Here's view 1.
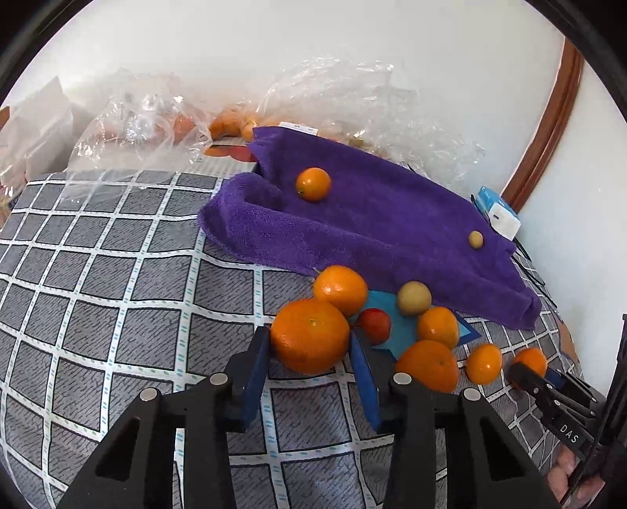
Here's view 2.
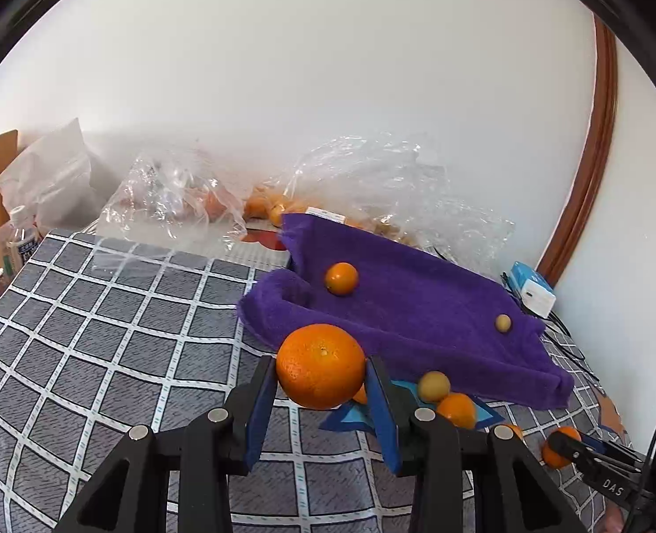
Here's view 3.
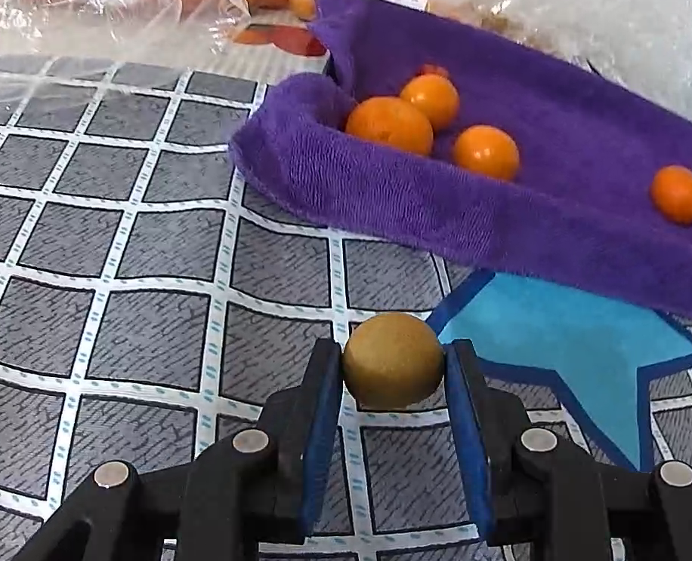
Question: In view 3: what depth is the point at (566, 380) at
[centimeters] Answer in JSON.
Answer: {"result_cm": 16.1}

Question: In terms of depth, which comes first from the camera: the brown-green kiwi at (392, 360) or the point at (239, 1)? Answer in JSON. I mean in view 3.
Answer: {"result": "brown-green kiwi at (392, 360)"}

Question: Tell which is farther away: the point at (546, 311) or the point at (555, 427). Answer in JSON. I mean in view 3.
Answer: {"result": "point at (546, 311)"}

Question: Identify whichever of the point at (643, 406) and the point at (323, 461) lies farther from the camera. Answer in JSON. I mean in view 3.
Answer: {"result": "point at (643, 406)"}

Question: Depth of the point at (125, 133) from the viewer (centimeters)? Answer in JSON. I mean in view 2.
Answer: {"result_cm": 37.1}

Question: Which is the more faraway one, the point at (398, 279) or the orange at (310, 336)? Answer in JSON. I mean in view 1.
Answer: {"result": "point at (398, 279)"}

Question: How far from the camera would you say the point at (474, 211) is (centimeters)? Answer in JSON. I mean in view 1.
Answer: {"result_cm": 31.7}

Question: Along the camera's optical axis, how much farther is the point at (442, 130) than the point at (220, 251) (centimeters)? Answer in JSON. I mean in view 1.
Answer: {"result_cm": 17.1}

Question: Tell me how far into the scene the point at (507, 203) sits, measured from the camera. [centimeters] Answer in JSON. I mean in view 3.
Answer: {"result_cm": 17.0}

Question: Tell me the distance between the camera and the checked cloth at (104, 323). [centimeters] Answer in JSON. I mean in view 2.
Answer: {"result_cm": 15.1}

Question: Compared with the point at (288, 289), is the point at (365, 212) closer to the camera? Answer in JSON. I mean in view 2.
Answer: {"result": false}

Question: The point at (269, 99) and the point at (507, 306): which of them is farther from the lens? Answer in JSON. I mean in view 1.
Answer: {"result": "point at (269, 99)"}

